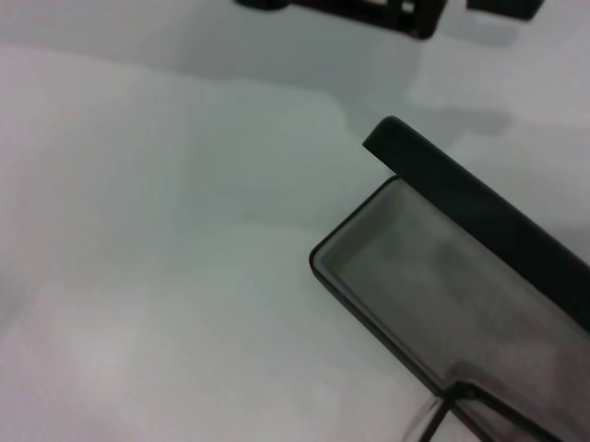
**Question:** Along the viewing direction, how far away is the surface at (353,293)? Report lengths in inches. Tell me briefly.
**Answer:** The camera sees the surface at (353,293) at a depth of 10.0 inches.

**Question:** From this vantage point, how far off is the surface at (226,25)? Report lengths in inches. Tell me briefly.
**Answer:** The range from the camera to the surface at (226,25) is 12.7 inches.

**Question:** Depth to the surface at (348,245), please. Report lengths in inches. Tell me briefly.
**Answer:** Relative to the camera, the surface at (348,245) sits at a depth of 10.4 inches.

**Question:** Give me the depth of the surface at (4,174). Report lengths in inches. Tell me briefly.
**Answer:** The camera sees the surface at (4,174) at a depth of 11.8 inches.

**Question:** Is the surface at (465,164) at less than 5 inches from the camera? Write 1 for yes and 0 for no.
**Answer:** 0

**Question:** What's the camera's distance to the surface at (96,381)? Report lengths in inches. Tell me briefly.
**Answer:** The depth of the surface at (96,381) is 10.0 inches.

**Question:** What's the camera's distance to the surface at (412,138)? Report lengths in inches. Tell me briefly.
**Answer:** From where the picture was taken, the surface at (412,138) is about 8.0 inches away.

